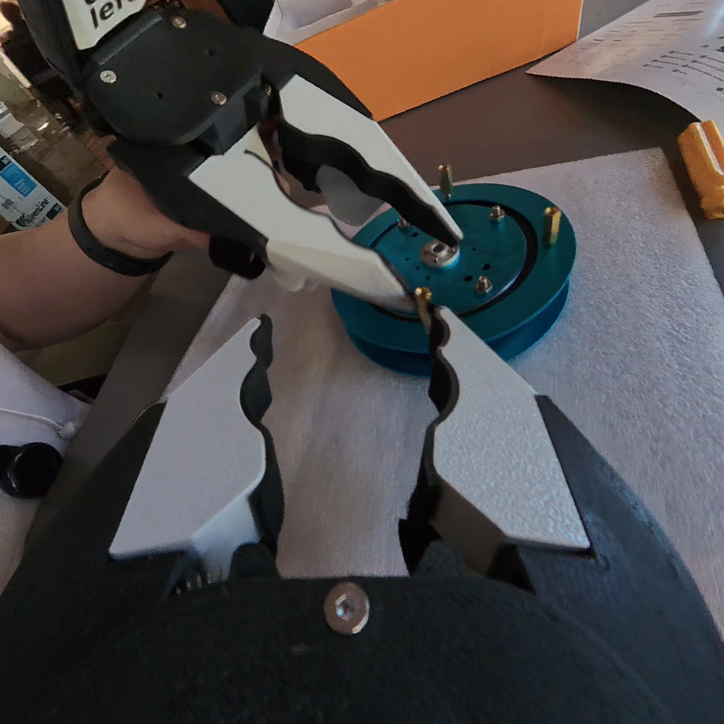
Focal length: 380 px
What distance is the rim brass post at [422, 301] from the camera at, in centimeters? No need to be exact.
15 centimeters.
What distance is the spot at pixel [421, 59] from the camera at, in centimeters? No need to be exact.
33 centimeters.
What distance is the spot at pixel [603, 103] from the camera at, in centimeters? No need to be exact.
27 centimeters.
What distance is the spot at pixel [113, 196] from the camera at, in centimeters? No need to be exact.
20 centimeters.
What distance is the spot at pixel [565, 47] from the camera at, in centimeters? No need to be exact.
33 centimeters.
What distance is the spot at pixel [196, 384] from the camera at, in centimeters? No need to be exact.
10 centimeters.
